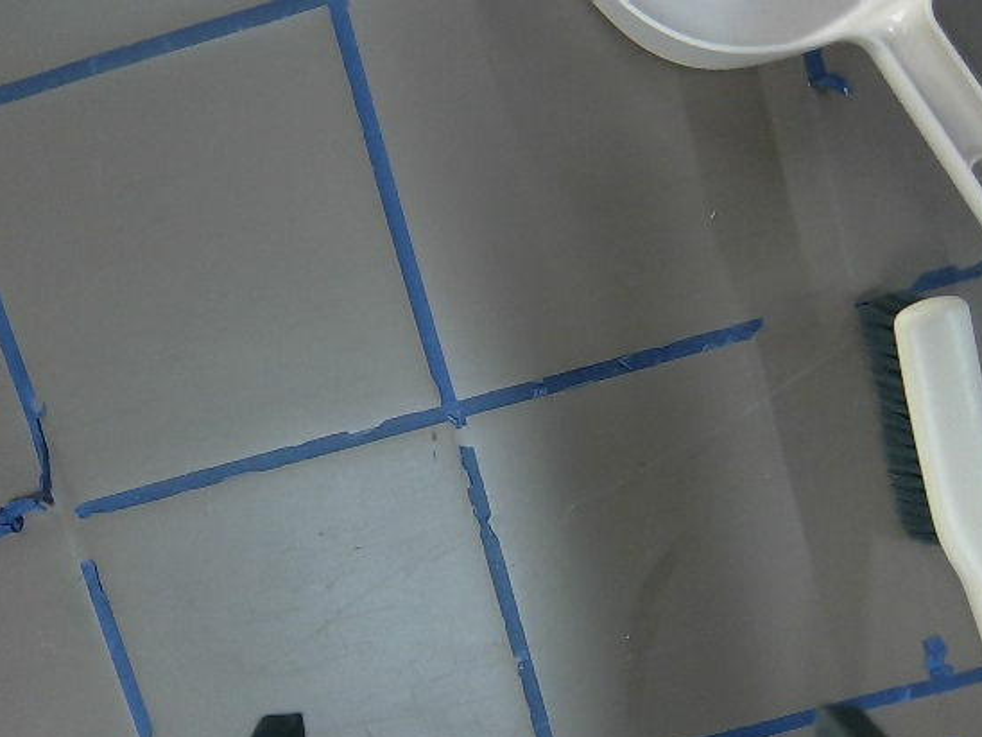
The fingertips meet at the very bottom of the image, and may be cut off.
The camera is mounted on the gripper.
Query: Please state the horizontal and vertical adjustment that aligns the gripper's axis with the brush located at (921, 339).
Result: 20.3 centimeters right and 7.5 centimeters up
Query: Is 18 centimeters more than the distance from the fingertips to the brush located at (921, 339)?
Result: no
